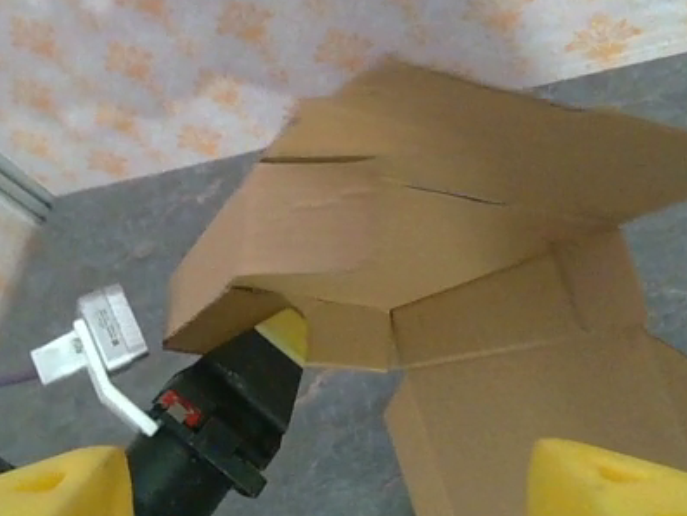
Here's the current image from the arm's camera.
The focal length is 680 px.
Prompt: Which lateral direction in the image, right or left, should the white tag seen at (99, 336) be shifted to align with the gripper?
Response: right

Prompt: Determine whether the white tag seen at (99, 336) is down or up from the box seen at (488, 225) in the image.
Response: down

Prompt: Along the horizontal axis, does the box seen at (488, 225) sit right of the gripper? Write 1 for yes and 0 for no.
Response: 1

